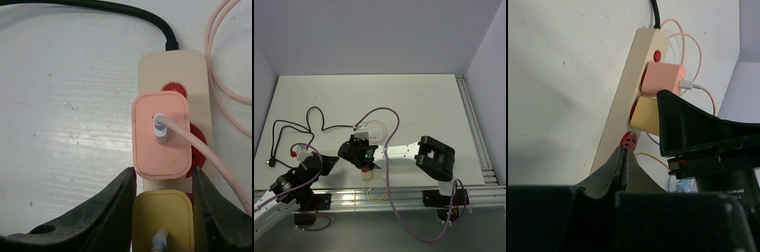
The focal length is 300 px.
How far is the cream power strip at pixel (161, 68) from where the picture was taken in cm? Maybe 18.8 cm.
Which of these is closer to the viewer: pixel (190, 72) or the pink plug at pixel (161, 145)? Pretty sure it's the pink plug at pixel (161, 145).
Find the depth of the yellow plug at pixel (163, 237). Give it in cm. Close to 12.1 cm.
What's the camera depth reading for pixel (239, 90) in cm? It's 20.3 cm away.
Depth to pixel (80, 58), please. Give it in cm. The depth is 23.3 cm.
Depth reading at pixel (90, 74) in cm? Roughly 22.9 cm.
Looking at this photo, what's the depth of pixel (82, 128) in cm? Looks like 22.1 cm.
